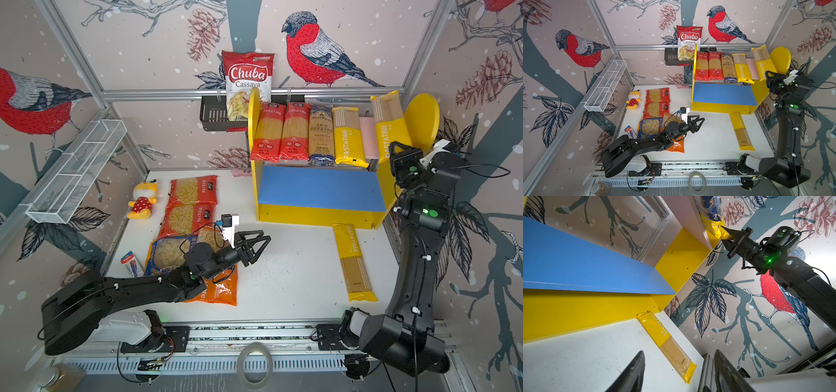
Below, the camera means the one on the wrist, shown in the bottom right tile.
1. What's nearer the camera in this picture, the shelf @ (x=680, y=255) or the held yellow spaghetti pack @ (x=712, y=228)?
held yellow spaghetti pack
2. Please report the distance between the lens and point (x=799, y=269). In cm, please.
27.7
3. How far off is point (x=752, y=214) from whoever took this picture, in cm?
53.6
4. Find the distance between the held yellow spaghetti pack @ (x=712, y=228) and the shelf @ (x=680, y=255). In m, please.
0.285
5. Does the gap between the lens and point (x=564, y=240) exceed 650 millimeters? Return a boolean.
False
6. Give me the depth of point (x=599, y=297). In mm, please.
387
